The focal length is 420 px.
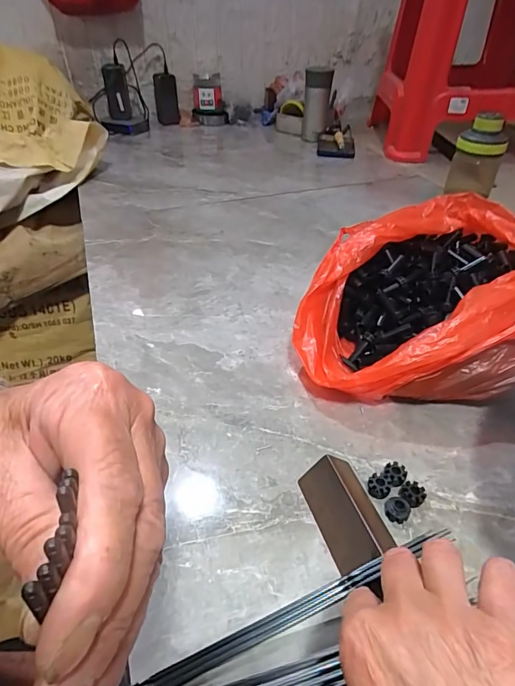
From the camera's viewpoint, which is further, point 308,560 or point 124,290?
point 124,290

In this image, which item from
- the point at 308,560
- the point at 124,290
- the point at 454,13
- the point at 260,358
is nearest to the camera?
the point at 308,560

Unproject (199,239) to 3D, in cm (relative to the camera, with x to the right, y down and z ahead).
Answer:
(-10.2, -18.1, 74.3)

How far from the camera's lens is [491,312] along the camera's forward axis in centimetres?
38.9

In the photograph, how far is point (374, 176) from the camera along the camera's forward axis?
1.01 meters

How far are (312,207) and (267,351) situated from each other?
1.543 ft

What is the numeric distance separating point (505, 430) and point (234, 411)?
268 mm

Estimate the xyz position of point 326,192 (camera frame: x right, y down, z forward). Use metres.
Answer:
(0.152, -0.332, 0.939)

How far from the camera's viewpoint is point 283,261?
2.225 ft

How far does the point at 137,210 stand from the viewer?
85.2 centimetres

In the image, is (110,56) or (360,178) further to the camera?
(110,56)

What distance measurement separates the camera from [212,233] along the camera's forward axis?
0.76 m

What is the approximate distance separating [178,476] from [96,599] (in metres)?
0.27

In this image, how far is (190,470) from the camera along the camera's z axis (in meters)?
0.38

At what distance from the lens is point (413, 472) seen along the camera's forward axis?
37.8 centimetres

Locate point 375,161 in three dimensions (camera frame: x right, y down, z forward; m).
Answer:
(0.303, -0.467, 1.090)

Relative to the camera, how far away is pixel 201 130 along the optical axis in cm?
138.5

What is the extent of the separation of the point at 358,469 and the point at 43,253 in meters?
0.90

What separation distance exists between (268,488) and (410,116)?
1.05 m

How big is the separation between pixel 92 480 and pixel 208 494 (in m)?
0.26

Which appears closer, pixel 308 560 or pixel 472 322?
pixel 308 560

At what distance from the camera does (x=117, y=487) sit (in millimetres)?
120

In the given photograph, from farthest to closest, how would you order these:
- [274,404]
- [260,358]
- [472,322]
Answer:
[260,358]
[274,404]
[472,322]
